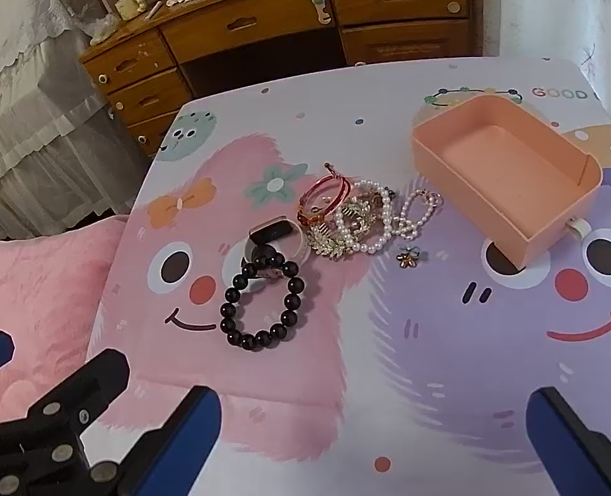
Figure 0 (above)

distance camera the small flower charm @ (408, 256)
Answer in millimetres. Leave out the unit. 352
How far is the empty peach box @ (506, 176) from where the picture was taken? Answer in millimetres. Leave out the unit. 366
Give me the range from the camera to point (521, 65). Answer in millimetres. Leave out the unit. 469
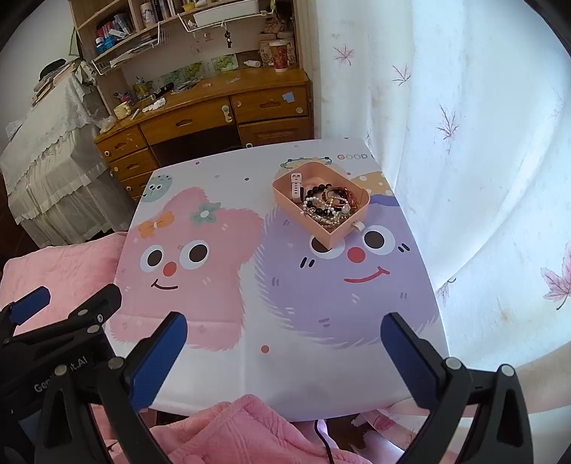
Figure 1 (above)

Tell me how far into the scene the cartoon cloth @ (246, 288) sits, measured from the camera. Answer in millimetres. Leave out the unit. 387
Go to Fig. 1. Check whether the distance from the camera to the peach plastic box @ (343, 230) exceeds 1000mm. No.
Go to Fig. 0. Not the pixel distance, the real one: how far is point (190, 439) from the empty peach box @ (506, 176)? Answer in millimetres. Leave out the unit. 386
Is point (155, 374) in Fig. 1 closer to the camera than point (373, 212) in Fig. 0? Yes.
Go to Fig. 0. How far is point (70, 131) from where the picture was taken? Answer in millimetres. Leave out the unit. 1169
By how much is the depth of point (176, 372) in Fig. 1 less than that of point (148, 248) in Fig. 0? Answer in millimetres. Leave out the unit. 172
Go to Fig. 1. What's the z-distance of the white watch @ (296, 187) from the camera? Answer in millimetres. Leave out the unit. 448
